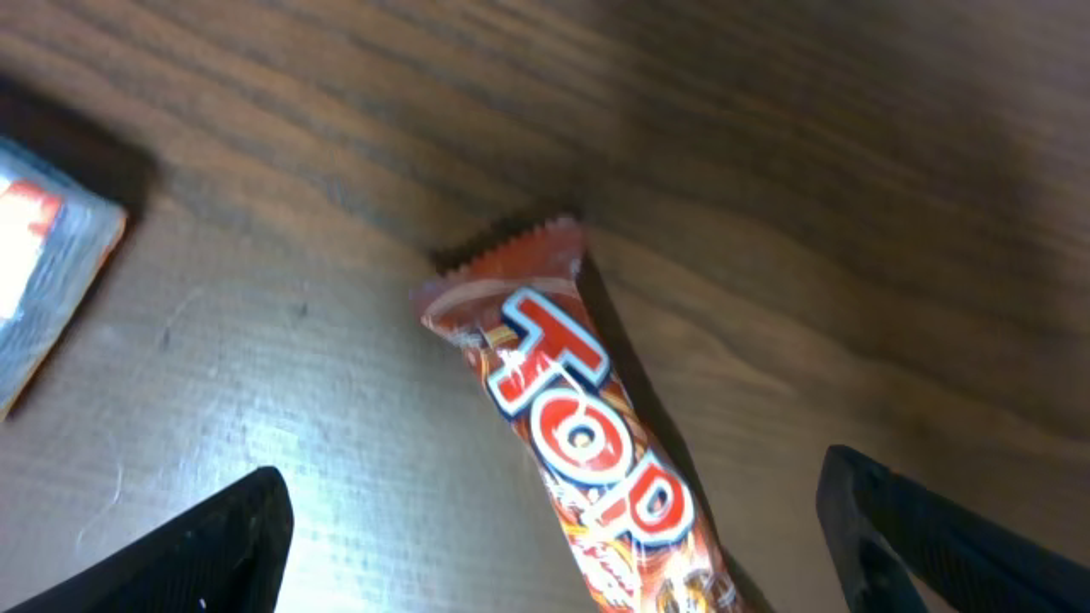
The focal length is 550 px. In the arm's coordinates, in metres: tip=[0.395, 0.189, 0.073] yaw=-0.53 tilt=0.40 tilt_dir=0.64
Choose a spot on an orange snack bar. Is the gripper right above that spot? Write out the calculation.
Orange snack bar: pixel (586, 452)
Going straight down, the gripper lands at: (504, 417)
Offset right in the picture ~ 0.023 m
Offset up in the picture ~ -0.011 m
Picture right, in the arm's axes = (cos(yaw), sin(yaw)) = (cos(-0.53), sin(-0.53)) = (0.863, -0.506)
Picture up, in the arm's axes = (-sin(yaw), cos(yaw)) = (0.506, 0.863)
Move = offset right * picture right + offset up * picture up = 0.023 * (0.863, -0.506) + (-0.011) * (0.506, 0.863) = (0.014, -0.021) m
Target = tip + move = (0.395, 0.189) + (0.014, -0.021) = (0.409, 0.168) m
Length of the move = sqrt(0.014**2 + (-0.021)**2) = 0.025 m
Lined up (within 0.02 m)? 0.025 >= 0.02, so no
